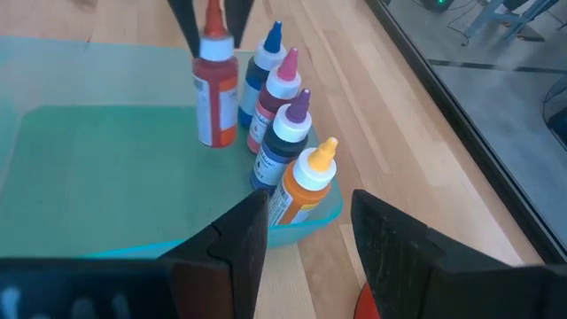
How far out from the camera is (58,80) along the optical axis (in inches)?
10.37

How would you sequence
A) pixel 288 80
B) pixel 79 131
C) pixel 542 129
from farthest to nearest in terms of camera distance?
pixel 542 129, pixel 79 131, pixel 288 80

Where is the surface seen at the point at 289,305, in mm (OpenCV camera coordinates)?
(5, 117, 231)

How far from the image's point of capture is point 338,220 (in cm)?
28.8

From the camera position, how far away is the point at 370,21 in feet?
1.835

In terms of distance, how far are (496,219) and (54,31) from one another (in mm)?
565

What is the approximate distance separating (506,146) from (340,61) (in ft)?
6.178

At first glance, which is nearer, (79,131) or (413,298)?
(413,298)

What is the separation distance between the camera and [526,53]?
98.59 inches

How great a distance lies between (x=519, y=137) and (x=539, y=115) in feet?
1.454

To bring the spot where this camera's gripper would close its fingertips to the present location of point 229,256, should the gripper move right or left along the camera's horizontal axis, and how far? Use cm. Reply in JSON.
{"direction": "left", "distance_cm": 2.2}

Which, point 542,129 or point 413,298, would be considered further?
point 542,129

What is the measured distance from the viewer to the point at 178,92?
1.017 feet

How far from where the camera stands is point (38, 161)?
240 mm

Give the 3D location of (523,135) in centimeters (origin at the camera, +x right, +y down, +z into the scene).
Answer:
(161.3, -15.9, 191.5)

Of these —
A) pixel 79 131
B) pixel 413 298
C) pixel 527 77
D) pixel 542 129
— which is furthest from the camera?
pixel 527 77

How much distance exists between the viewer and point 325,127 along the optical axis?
1.174 feet

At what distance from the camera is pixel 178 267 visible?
35mm

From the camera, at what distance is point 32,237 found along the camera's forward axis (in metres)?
0.208

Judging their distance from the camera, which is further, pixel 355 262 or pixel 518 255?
pixel 518 255

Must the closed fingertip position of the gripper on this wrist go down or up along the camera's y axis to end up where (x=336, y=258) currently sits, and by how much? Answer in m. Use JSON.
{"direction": "down", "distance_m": 0.073}

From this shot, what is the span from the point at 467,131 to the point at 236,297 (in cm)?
45.0

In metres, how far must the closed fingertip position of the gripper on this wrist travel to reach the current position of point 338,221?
0.189

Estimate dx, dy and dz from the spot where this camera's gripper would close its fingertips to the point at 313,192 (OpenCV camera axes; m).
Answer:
(0.011, 0.005, 0.092)

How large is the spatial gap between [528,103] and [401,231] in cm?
282.7

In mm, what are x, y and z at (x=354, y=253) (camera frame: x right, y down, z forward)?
(68, 90, 272)

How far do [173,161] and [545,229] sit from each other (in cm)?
42.3
